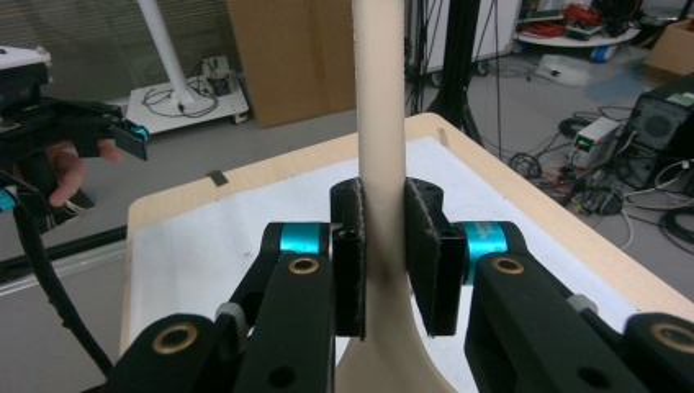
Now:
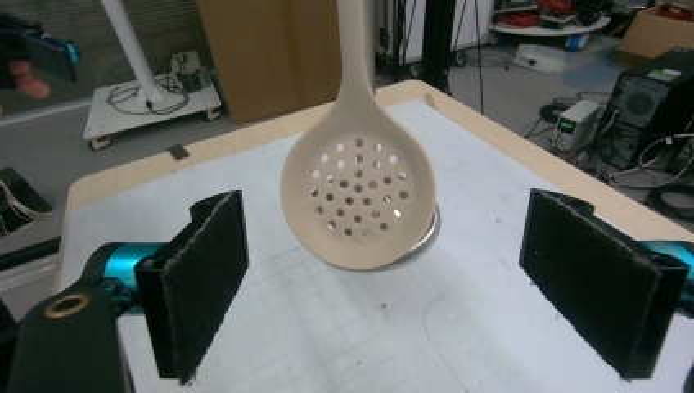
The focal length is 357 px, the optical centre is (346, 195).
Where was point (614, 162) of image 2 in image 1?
[630, 182]
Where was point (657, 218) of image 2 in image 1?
[630, 266]
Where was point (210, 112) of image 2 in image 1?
[237, 116]
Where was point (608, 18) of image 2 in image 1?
[637, 30]
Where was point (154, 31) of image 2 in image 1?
[187, 37]
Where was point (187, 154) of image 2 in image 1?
[226, 181]
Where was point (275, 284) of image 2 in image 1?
hidden
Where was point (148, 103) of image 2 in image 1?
[180, 106]
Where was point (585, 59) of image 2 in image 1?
[610, 72]
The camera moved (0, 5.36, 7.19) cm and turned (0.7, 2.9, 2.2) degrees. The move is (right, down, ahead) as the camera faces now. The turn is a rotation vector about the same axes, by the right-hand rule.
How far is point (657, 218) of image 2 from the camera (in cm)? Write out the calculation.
Match in image 1: (630, 266)
Lens distortion: small
Corrected for the turn = (630, 266) rotated by (-0.7, -2.9, -2.2) degrees = (605, 258)
Disparity in x = 605 - 657 = -52 px
Pixels from centre = 605 - 346 = 259 px
Depth = (focal length * move right - pixels from centre * move ahead) / disparity = (357 * 0 - 259 * 7.19) / (-52) = (0 - 1862.21) / (-52) = -1862.21 / (-52) = 35.8 cm
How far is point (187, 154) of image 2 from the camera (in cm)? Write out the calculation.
Match in image 1: (226, 181)
Lens distortion: small
Corrected for the turn = (226, 181) rotated by (-0.7, -2.9, -2.2) degrees = (205, 190)
Disparity in y = 190 - 154 = 36 px
Pixels from centre = 190 - 195 = -5 px
Depth = (focal length * move down - pixels from centre * move ahead) / disparity = (357 * 5.36 - (-5) * 7.19) / 36 = (1913.52 - (-35.95)) / 36 = 1949.47 / 36 = 54.2 cm
